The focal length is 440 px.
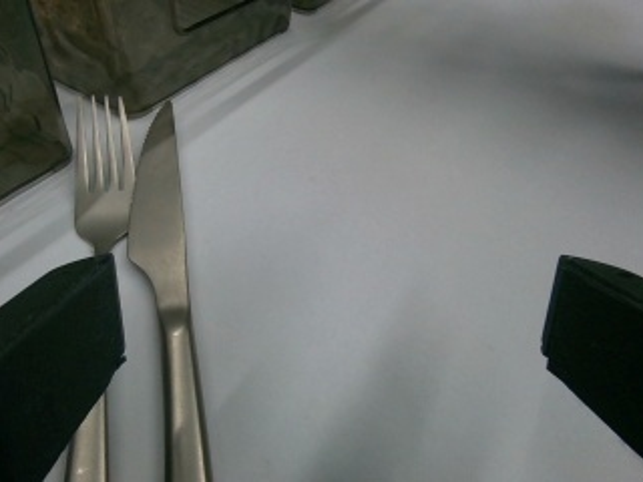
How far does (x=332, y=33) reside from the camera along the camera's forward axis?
0.308m

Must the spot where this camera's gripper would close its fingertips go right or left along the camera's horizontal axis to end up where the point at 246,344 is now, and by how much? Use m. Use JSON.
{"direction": "left", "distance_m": 0.028}

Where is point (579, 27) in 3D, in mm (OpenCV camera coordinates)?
(219, -182, 384)

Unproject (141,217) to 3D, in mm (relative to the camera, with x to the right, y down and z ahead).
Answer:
(-71, -9, 168)

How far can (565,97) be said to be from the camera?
0.978 feet

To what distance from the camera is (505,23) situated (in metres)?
0.368

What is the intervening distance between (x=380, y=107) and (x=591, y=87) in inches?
6.49

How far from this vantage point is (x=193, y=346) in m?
0.140

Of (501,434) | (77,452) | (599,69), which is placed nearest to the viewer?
(77,452)

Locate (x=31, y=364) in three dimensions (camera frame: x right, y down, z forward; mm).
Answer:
(-43, 18, 62)

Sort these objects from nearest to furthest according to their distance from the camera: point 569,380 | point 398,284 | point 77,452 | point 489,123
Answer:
point 569,380, point 77,452, point 398,284, point 489,123

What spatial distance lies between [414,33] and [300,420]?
298 mm

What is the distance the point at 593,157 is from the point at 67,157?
274mm

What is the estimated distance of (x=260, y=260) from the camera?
6.67 inches

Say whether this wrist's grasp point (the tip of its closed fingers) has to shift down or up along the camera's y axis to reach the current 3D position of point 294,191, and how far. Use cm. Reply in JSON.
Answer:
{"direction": "up", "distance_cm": 3.0}

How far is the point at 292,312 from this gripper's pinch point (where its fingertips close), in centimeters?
4.8

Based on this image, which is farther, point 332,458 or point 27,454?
point 332,458

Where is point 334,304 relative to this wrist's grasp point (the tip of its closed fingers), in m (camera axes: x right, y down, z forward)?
(0.002, 0.016, 0.048)

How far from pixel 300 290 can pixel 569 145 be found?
19.3cm

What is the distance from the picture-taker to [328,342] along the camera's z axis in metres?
0.151

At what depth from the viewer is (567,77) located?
0.318 metres

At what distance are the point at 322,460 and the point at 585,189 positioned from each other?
0.196 metres

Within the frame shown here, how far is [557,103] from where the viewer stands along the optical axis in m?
0.291

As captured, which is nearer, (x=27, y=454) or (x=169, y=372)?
(x=27, y=454)

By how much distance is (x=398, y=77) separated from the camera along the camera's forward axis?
0.282 m

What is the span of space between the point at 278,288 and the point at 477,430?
81mm

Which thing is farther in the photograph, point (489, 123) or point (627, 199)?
point (489, 123)
